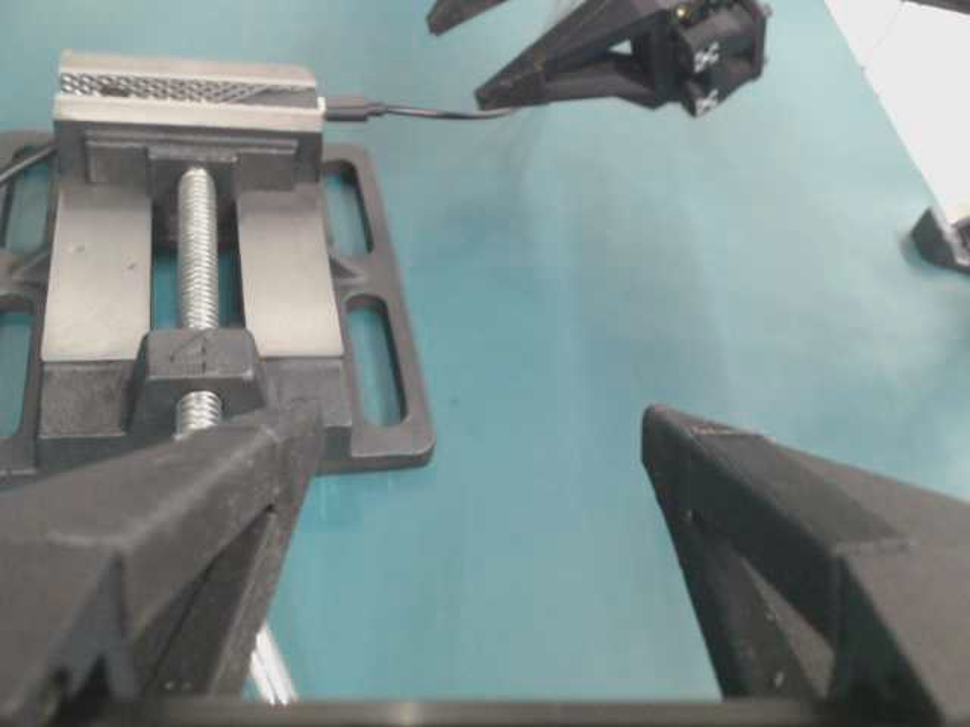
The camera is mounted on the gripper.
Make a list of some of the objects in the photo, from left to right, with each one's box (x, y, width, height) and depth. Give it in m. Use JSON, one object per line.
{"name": "black plastic part", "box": [0, 145, 435, 343], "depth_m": 0.293}
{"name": "gray metal vise", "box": [0, 51, 433, 428], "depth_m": 0.319}
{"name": "black plastic part", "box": [476, 0, 292, 115], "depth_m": 0.374}

